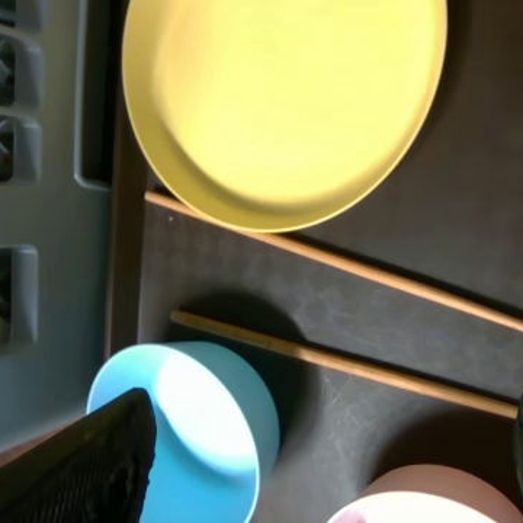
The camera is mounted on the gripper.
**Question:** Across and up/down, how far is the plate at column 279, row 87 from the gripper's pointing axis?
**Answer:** left: 2.8 centimeters and up: 5.0 centimeters

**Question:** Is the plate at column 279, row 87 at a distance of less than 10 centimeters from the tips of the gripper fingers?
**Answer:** nope

